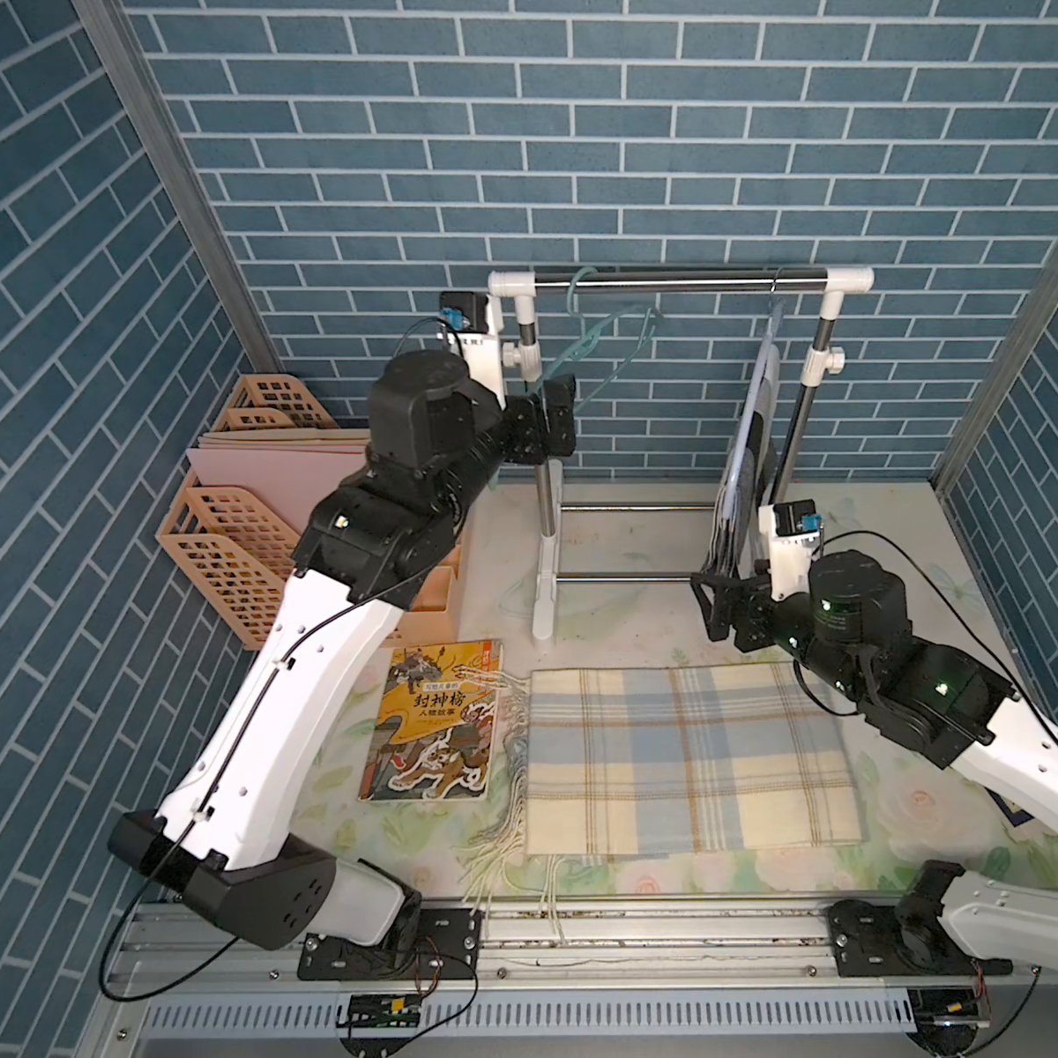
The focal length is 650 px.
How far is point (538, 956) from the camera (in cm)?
74.9
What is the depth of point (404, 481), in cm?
45.2
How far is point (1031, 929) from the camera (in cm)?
55.8
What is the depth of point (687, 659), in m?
0.997
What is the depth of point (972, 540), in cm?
119.8
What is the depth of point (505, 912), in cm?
78.7
